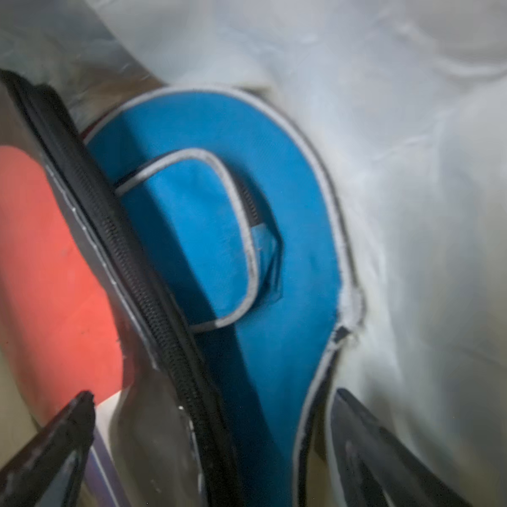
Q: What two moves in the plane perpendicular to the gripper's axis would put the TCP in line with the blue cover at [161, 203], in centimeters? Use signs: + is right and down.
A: -2.5, -4.6
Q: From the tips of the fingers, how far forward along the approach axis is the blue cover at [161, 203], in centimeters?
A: 6.8
